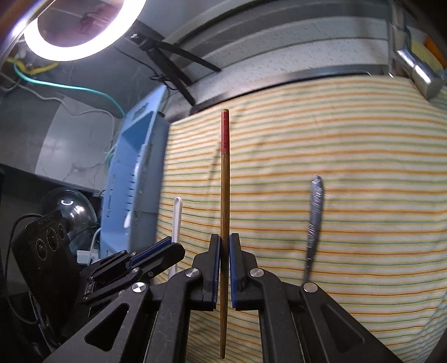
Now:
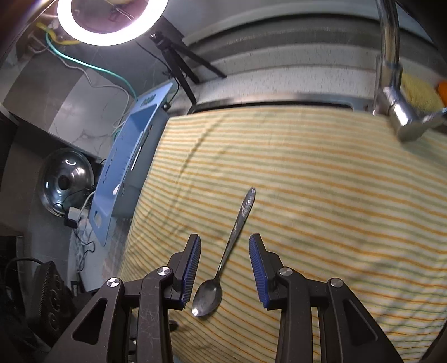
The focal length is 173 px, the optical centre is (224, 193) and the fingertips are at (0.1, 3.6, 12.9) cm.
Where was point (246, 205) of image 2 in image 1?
[316, 199]
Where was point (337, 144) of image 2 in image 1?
[383, 110]
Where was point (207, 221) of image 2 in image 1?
[269, 232]
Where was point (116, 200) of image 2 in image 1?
[131, 234]
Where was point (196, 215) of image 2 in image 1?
[250, 228]
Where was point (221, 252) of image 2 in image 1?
[301, 264]
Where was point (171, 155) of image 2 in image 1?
[188, 163]
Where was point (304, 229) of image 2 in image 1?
[389, 206]
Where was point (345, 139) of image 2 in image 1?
[387, 104]
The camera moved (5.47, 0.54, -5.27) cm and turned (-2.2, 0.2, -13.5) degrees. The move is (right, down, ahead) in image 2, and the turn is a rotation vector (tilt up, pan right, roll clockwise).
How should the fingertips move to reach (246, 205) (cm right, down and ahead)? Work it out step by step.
Match in image 1: (316, 199)
Lens distortion: too large to triangulate
Depth ≈ 19.1 cm
Right of the camera = (x − centre x) × depth ÷ focal length = (246 − 224) × 19.1 ÷ 173 = 2.4 cm
Down from the camera = (y − centre y) × depth ÷ focal length = (205 − 193) × 19.1 ÷ 173 = 1.3 cm
From the fingertips = (right, down, depth) − fingertips = (2.4, 1.3, 19.1) − (0.1, 3.6, 12.9) = (2.3, -2.3, 6.2) cm
Between the fingers? no
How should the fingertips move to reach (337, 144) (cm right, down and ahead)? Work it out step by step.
Match in image 1: (383, 110)
Lens distortion: too large to triangulate
Depth ≈ 15.3 cm
Right of the camera ≈ 12.2 cm
Down from the camera ≈ -5.4 cm
From the fingertips = (right, down, depth) − fingertips = (12.2, -5.4, 15.3) − (0.1, 3.6, 12.9) = (12.1, -9.0, 2.4) cm
Between the fingers? no
